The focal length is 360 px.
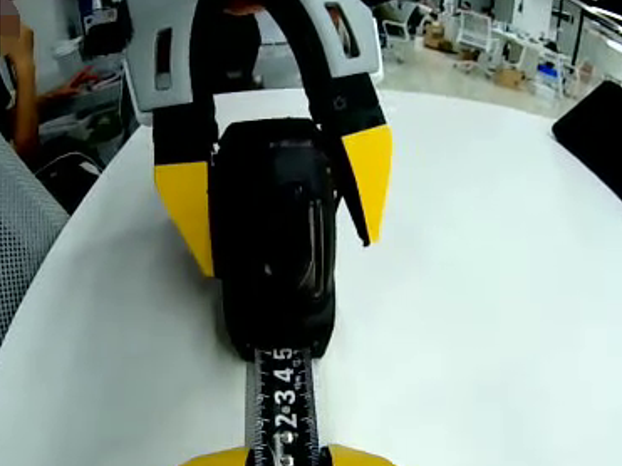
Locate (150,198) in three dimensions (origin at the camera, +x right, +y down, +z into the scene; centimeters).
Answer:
(-12.3, -2.9, 25.4)

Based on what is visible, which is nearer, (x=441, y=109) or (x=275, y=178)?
(x=275, y=178)

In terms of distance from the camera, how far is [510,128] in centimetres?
40.5

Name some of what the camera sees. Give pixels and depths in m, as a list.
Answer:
- blade [285,416]: 0.117 m
- case [275,233]: 0.121 m

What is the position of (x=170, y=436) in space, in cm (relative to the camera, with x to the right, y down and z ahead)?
(-5.8, 8.3, 12.0)

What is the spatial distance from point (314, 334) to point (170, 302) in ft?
0.280

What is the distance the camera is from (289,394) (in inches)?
4.91

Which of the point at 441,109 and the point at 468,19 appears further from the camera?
the point at 468,19

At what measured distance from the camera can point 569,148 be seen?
14.84 inches

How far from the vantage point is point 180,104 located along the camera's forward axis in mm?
126

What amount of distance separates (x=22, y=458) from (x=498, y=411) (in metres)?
0.223

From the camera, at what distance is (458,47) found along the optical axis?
3.502m

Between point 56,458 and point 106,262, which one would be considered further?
point 106,262

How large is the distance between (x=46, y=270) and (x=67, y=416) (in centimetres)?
11.7

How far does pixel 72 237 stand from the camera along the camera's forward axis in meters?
0.219

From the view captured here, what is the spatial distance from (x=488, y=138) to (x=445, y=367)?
0.311 metres

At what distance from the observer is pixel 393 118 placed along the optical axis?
382mm

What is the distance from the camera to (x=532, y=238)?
0.226 metres
